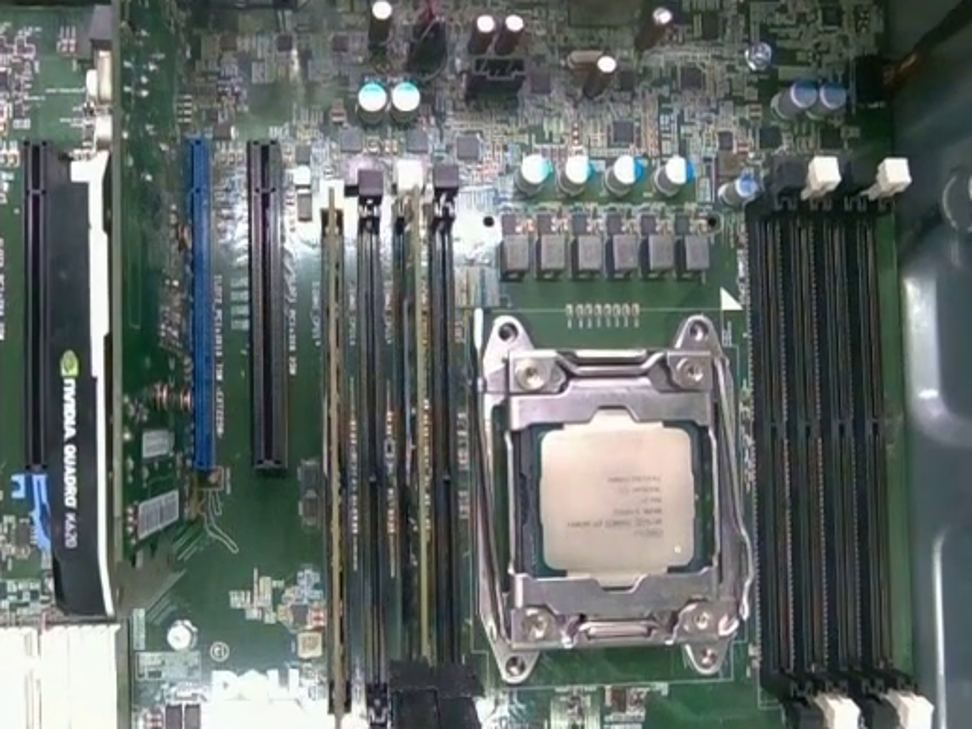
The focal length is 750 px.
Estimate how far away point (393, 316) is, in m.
0.211
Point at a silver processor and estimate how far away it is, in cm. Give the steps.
Pixel: (619, 498)
Edges: (616, 412), (616, 585)
Size in the image = 585 - 412 = 173 px
Real size: about 4.8 cm
Distance from the camera = focal length * real size / size in the image = 750 * 4.8 / 173 = 20.8 cm
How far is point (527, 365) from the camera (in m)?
0.207
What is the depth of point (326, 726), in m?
0.207
